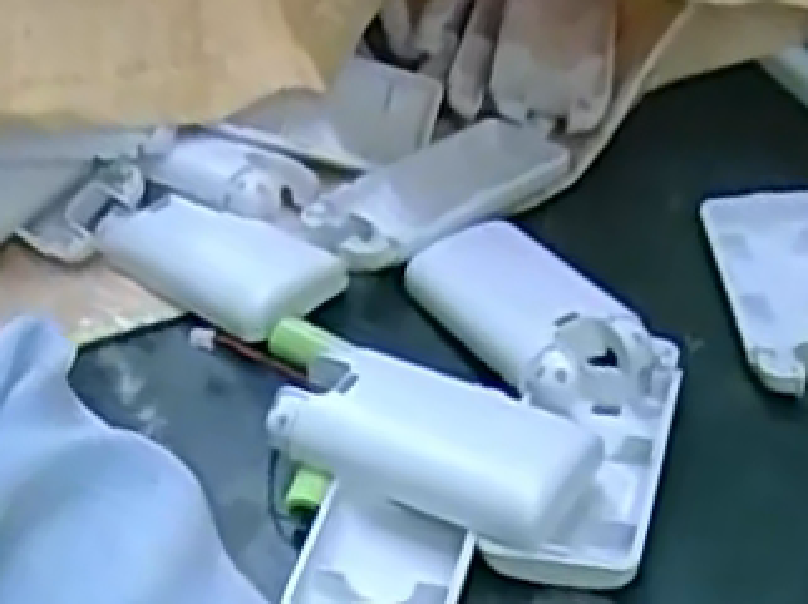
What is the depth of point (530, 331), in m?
0.478
